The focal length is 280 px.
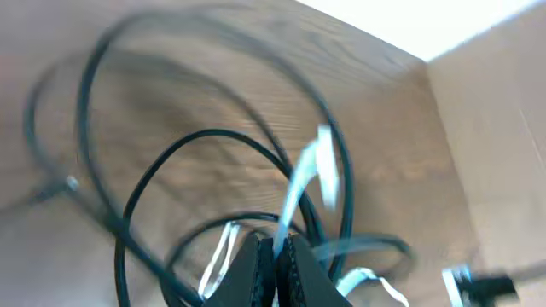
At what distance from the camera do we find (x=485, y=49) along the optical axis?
2.277 ft

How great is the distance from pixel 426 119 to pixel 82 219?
75.3 centimetres

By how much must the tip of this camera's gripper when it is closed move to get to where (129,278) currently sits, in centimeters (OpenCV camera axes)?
(-13.1, 7.9, 15.2)

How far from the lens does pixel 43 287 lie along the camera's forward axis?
214mm

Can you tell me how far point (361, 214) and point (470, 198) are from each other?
440 millimetres

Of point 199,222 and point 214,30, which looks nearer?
point 199,222

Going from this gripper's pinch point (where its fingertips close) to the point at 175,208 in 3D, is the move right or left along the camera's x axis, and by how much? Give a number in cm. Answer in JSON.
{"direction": "left", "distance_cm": 10.4}

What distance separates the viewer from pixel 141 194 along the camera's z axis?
0.274 metres

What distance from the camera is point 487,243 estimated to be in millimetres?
678

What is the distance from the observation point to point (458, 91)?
2.426ft

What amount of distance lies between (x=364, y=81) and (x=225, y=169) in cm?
39.8

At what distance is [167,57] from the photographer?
0.334m

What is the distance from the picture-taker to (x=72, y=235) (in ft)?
0.766

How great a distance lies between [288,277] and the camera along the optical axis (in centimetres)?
8.0

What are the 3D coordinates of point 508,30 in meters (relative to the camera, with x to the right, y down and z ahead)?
(0.561, -0.299, 0.661)

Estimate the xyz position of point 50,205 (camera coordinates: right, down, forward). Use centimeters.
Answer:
(-18.9, 4.3, 23.1)

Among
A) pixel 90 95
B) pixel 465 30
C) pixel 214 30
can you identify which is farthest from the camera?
pixel 465 30

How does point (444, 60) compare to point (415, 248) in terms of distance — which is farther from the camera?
point (444, 60)

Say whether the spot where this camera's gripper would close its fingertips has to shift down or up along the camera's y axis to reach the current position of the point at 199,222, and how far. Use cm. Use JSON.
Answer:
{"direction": "down", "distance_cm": 4.0}

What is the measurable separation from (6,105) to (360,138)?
48.4 centimetres

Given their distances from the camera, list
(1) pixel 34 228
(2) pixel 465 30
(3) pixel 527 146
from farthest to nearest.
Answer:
(2) pixel 465 30, (3) pixel 527 146, (1) pixel 34 228

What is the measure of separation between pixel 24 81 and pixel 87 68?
52 millimetres

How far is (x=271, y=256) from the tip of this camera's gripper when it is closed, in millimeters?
11

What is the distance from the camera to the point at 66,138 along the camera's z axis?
0.823ft

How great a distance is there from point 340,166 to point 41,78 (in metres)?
0.397

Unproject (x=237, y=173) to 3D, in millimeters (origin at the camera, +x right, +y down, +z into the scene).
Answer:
(-47, 24, 346)

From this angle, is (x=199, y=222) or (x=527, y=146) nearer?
(x=199, y=222)
